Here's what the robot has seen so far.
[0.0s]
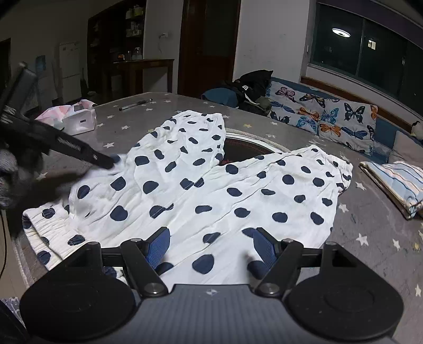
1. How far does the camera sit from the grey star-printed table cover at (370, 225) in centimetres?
23.6
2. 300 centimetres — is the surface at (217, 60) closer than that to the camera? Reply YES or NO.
YES.
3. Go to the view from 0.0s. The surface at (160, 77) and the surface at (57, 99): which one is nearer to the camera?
surface at (160, 77)
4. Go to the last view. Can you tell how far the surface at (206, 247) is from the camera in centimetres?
18.9
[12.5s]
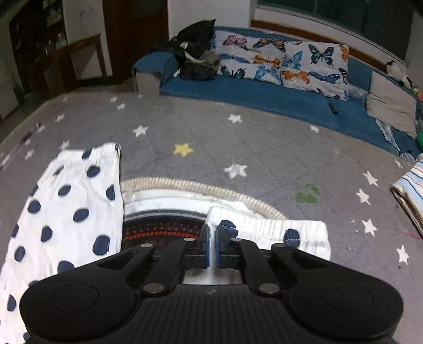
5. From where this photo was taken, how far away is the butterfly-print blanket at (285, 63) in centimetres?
125.3
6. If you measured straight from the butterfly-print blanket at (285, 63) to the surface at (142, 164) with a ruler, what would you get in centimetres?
152.3
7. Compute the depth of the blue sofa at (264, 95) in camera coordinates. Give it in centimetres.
109.8
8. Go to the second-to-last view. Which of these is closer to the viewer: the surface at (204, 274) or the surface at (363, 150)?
surface at (204, 274)
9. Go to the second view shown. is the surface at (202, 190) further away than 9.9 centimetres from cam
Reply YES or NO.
YES.
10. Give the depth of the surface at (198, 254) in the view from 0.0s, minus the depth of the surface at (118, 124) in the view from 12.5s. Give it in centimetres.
-10.7
